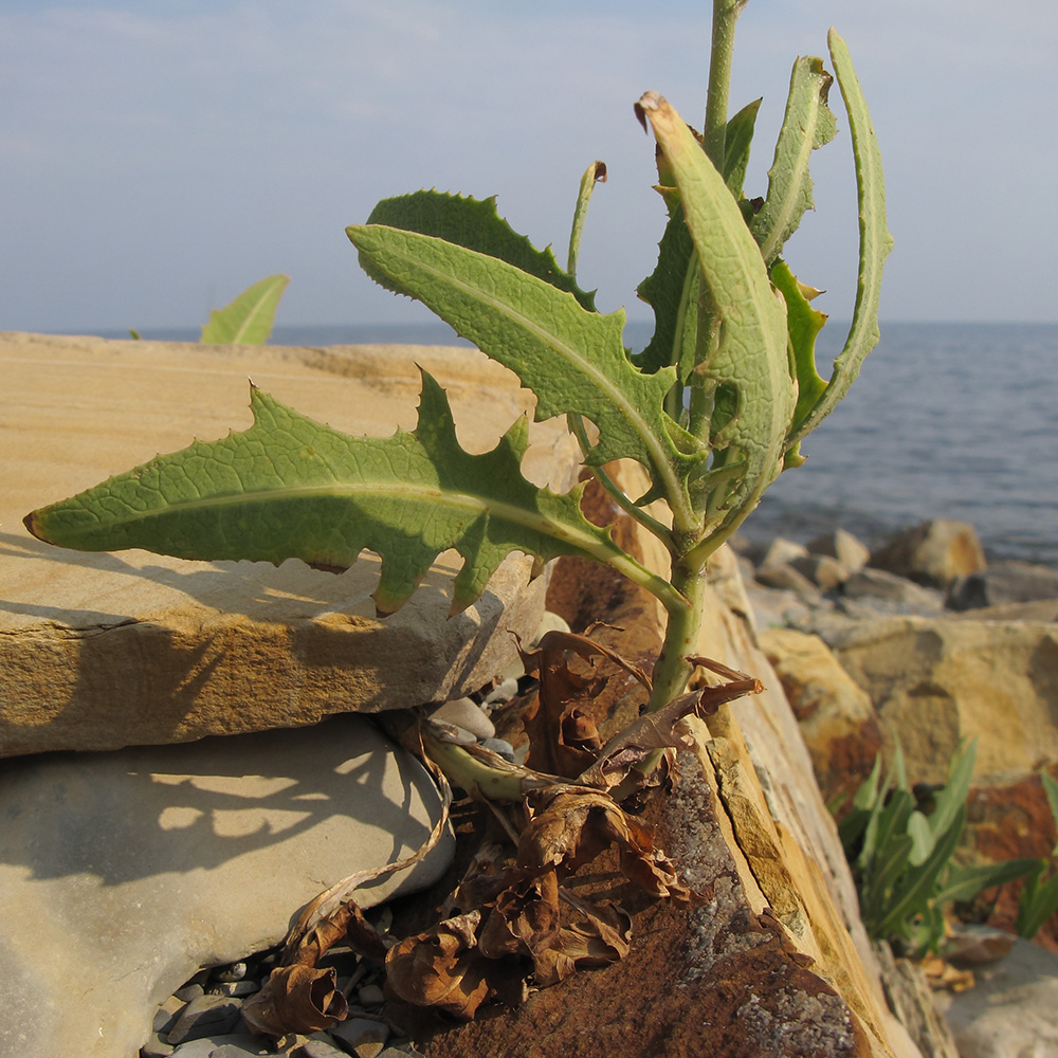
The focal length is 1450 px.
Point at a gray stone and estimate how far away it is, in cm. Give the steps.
Pixel: (932, 552)
Edge pixels: (871, 559), (981, 548)
Span in pixels = sqrt((981 - 871)**2 + (559 - 548)**2) = 111 px
Actual span ~ 37.5 cm
Depth = focal length * actual span / span in pixels = 1450 * 37.5 / 111 = 489.9 cm
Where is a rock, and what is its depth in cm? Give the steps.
Pixel: (825, 709)
Edge pixels: (787, 628), (859, 783)
Span in pixels = sqrt((859 - 787)**2 + (783 - 628)**2) = 171 px
Actual span ~ 23.1 cm
Depth = focal length * actual span / span in pixels = 1450 * 23.1 / 171 = 195.9 cm
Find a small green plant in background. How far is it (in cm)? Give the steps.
Pixel: (916, 855)
Edge pixels: (897, 747), (927, 950)
Span in pixels = sqrt((927 - 897)**2 + (950 - 747)**2) = 205 px
Actual span ~ 23.1 cm
Depth = focal length * actual span / span in pixels = 1450 * 23.1 / 205 = 163.4 cm
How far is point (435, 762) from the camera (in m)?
1.02
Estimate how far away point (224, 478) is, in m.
0.88
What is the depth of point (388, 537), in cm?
89.9
